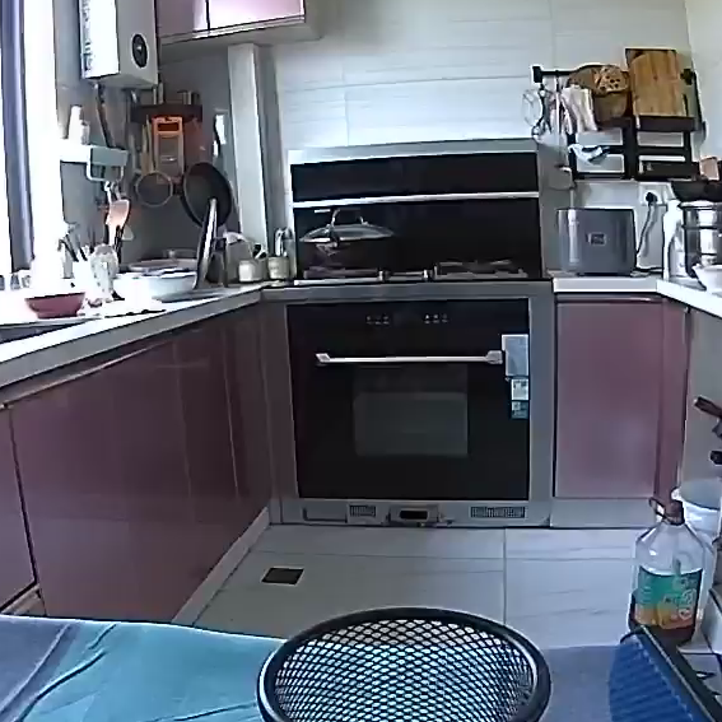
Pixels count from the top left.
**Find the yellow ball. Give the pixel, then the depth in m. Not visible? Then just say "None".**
None

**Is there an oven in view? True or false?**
True.

